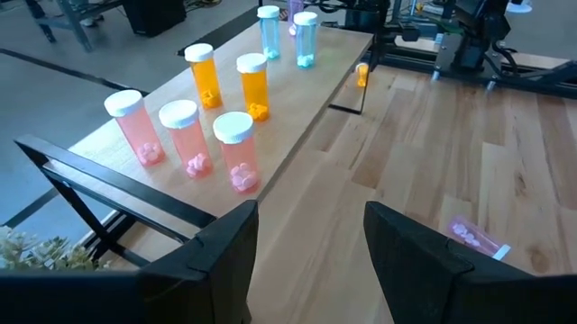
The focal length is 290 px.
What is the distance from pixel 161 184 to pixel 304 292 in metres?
0.193

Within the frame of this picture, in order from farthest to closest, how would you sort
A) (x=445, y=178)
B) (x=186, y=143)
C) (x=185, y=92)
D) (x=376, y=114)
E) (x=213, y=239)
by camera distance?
(x=376, y=114) → (x=445, y=178) → (x=185, y=92) → (x=186, y=143) → (x=213, y=239)

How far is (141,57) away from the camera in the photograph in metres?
2.571

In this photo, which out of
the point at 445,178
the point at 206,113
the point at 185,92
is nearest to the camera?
the point at 206,113

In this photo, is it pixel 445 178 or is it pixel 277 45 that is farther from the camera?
pixel 445 178

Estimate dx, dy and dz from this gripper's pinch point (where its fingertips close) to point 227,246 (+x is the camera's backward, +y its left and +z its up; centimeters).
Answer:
(4.1, 2.5, 0.0)

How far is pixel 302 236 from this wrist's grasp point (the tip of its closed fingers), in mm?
270

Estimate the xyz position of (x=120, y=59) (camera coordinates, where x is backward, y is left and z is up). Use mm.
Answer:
(-2537, 1491, 918)

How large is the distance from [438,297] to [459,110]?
1.868 feet

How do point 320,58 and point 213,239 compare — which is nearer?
point 213,239

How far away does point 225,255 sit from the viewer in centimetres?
6.5

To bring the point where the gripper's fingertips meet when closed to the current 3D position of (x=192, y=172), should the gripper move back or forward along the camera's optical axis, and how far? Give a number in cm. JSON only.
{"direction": "forward", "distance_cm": 13.1}

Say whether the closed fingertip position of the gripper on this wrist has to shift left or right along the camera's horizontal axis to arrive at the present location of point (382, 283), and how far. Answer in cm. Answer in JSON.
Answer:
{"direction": "right", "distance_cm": 1.9}

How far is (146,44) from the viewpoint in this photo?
9.009 feet

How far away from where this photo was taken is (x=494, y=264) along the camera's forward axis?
6.3 cm

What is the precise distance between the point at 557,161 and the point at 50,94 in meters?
2.862

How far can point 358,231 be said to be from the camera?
1.217 ft

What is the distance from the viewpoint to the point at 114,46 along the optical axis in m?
2.726

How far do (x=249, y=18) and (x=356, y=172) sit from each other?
3.177 metres

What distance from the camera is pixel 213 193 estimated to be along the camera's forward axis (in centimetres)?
23.2

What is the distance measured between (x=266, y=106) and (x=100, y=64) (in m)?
2.842

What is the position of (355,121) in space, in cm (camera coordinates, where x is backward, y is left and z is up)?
(-52.9, -11.8, 7.7)

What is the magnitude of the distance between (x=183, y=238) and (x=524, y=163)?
0.493 m

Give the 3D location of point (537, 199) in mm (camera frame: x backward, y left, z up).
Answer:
(-393, -337, -48)

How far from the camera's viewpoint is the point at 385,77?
633 mm

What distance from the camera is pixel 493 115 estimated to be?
0.524 metres
